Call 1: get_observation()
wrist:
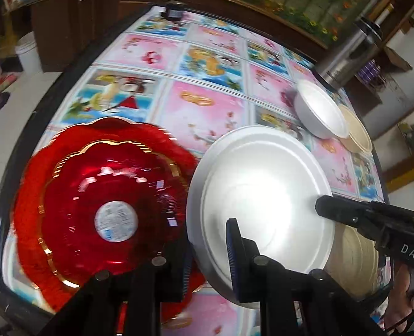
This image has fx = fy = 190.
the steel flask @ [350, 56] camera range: 368 mm
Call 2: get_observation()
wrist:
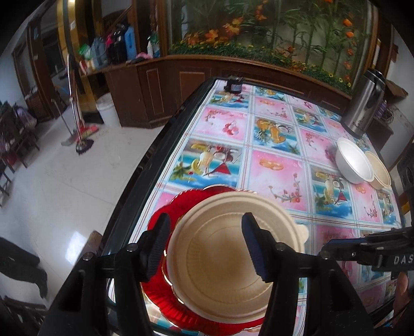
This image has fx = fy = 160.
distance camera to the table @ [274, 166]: 317 mm
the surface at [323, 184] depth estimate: 289 mm
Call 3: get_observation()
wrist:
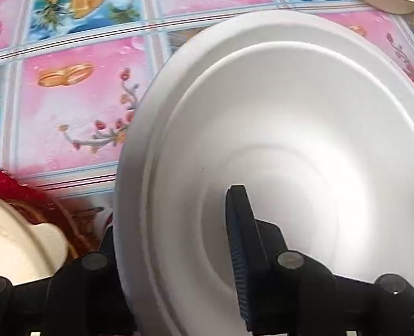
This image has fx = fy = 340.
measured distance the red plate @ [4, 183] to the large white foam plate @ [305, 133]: 190 mm
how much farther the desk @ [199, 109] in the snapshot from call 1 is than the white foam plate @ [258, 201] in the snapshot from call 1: 124 mm
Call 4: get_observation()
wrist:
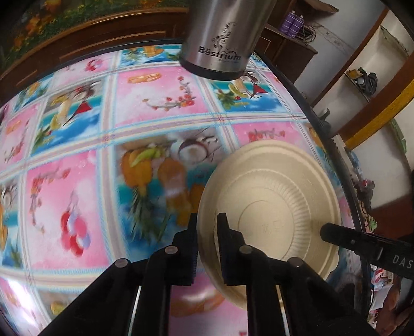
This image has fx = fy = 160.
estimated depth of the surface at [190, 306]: 109 mm
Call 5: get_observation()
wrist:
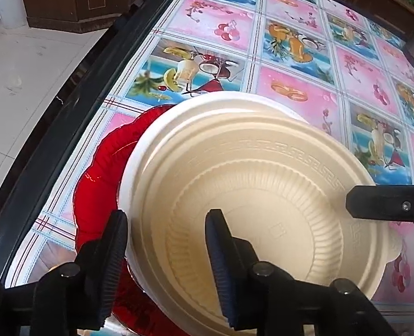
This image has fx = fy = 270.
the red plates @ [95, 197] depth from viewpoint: 188 mm
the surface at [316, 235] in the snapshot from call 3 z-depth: 159 mm
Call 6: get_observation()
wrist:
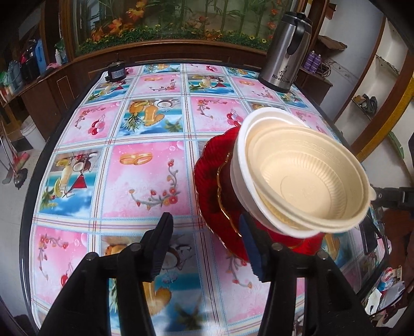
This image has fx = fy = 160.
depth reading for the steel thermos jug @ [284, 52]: 341 mm
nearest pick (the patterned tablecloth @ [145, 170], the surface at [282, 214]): the surface at [282, 214]
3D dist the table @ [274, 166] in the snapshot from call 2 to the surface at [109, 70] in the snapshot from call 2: 1580 mm
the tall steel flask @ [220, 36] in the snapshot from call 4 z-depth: 183 mm
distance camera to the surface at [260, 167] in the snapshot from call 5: 175 mm
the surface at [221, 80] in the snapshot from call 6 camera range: 426 mm
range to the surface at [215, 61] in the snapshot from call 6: 1022 mm
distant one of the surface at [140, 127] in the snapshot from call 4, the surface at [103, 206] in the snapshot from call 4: the surface at [140, 127] in the snapshot from call 4
